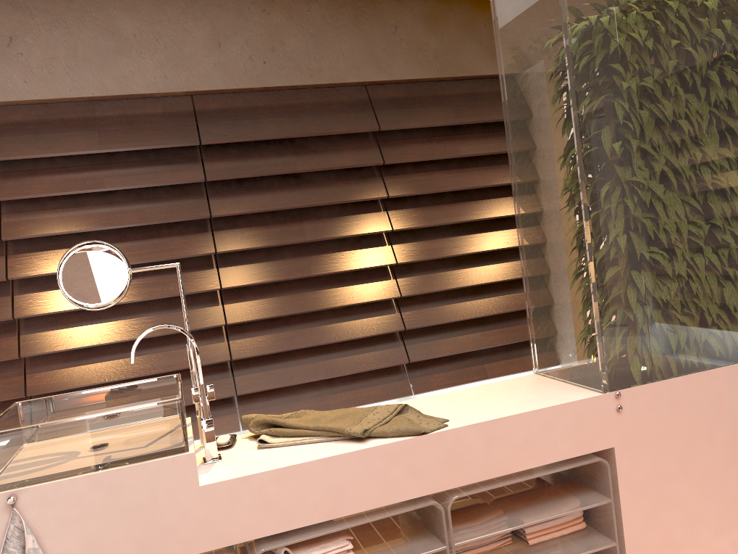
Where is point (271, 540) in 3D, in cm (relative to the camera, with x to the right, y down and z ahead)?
(-23, 62, 151)

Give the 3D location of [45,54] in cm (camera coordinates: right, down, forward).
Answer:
(-160, -109, 316)

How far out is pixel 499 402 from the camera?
1.80 m

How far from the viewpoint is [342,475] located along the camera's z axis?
1533mm

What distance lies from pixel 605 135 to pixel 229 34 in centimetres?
236

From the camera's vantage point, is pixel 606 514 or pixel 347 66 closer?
pixel 606 514

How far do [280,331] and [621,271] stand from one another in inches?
83.8

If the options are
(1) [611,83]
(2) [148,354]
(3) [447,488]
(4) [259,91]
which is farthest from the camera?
(4) [259,91]

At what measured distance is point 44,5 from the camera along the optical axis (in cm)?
316

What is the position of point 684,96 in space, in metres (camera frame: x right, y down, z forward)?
(0.89, -0.51, 1.80)

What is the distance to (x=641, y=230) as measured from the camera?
1769mm

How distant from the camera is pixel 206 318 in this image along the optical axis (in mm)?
3355

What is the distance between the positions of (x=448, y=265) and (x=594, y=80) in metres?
2.14

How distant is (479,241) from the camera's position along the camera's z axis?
3821 millimetres

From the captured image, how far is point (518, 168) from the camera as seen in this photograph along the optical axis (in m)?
1.99

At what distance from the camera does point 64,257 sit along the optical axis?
1.68 meters

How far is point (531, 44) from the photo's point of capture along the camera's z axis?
1.83m

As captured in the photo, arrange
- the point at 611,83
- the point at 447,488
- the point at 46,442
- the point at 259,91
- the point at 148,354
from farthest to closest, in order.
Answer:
1. the point at 259,91
2. the point at 148,354
3. the point at 611,83
4. the point at 447,488
5. the point at 46,442

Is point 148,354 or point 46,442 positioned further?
point 148,354

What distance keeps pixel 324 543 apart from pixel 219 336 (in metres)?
2.01

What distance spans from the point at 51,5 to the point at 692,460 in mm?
3381

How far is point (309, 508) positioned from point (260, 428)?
0.31m

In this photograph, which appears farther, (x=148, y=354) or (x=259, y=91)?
(x=259, y=91)
